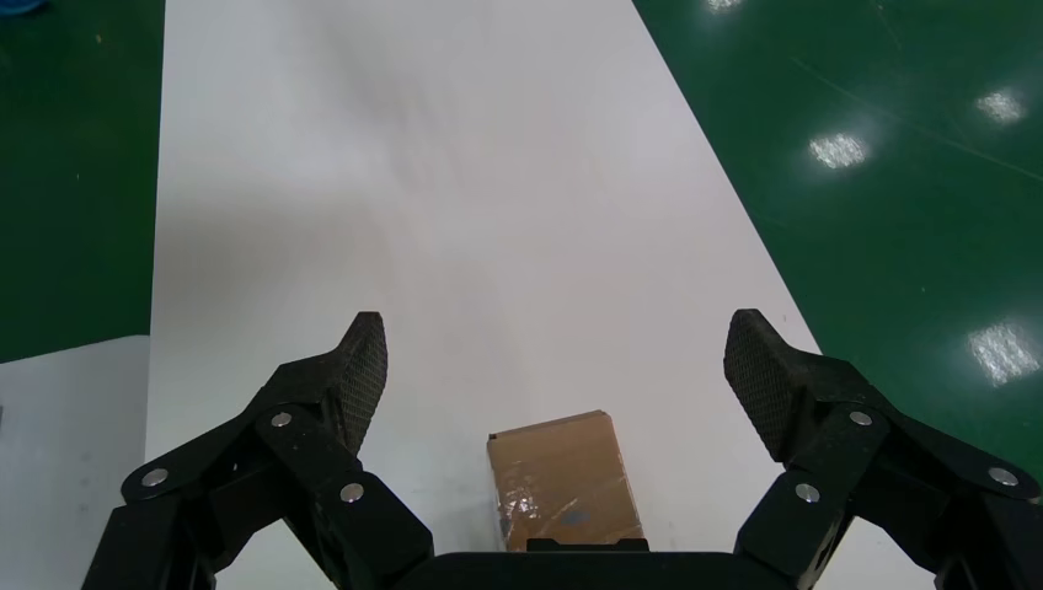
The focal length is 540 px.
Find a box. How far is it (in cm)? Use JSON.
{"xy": [559, 473], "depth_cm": 20.7}
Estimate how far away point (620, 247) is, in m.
0.509
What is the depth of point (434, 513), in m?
0.413
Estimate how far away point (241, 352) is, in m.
0.468
